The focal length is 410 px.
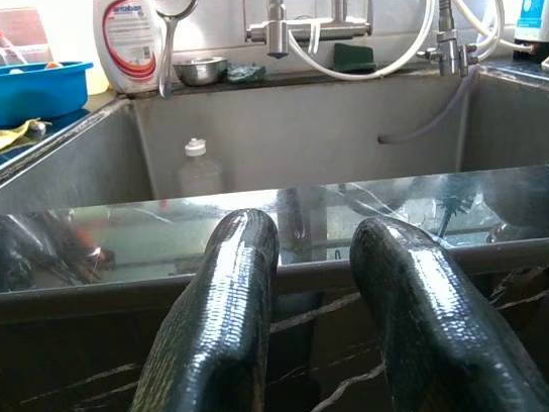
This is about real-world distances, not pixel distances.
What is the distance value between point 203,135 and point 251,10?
7.82 inches

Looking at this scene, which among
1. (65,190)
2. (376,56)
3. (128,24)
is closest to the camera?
(65,190)

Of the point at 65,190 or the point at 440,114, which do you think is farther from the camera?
the point at 440,114

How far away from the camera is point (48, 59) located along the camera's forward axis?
0.60 metres

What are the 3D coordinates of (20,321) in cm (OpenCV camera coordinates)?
(-10.0, 4.6, 16.4)

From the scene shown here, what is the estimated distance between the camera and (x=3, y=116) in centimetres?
45.1

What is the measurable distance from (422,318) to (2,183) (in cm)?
33.4

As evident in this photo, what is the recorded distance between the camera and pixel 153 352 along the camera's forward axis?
0.06m

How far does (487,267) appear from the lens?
0.16 m

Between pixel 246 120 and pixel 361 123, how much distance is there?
0.18 metres

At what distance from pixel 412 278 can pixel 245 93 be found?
571 millimetres

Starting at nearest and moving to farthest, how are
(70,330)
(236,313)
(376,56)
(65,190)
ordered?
1. (236,313)
2. (70,330)
3. (65,190)
4. (376,56)

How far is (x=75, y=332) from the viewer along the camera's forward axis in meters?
0.17

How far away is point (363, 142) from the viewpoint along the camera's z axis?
25.35 inches

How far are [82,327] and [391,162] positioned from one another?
574 millimetres

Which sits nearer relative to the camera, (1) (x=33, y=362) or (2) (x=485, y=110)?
(1) (x=33, y=362)

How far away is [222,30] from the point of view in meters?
0.62

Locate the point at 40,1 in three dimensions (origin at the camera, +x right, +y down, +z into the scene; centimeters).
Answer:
(-32.5, -28.5, 57.5)

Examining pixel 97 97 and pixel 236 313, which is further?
pixel 97 97

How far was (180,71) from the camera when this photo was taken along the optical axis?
0.60 meters

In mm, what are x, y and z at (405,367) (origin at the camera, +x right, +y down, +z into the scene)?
(22, 27, 68)

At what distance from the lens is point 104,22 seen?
560mm

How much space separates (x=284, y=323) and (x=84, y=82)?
45.2cm
